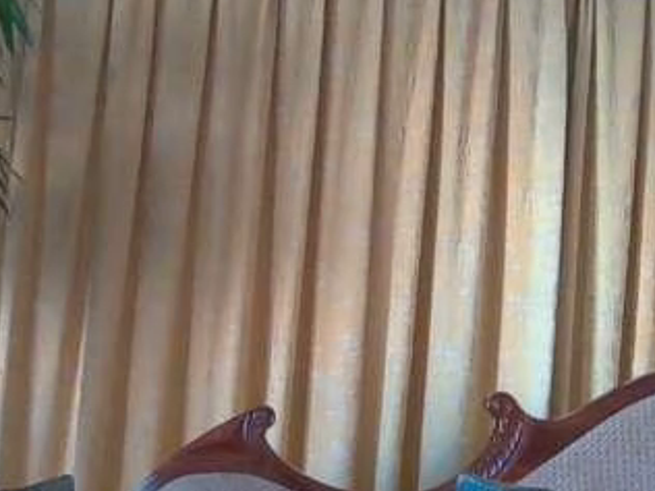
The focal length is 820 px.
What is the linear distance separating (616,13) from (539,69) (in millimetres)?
303

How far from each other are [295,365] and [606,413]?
911mm

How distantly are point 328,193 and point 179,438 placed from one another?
2.875 feet

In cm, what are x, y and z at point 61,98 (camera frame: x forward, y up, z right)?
(254.7, 46.8, -84.7)

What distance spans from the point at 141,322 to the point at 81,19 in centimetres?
98.5

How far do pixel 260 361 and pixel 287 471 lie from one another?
2.040 feet

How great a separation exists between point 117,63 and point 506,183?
1261mm

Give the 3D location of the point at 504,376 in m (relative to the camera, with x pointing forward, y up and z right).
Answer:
(2.469, -0.389, 0.516)

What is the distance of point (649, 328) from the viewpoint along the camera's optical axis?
255.9 cm

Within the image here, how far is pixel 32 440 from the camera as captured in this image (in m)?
2.433

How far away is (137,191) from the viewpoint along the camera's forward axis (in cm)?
252.2

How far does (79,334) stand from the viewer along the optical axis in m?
2.472

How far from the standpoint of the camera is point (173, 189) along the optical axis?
2.528 metres

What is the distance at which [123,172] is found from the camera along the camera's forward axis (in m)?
2.528

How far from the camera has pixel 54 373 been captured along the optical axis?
245.7 centimetres

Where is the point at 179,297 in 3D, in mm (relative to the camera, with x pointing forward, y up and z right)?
(2496, -161, -462)

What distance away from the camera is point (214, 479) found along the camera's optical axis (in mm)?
1848

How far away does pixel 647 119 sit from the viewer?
2624 mm
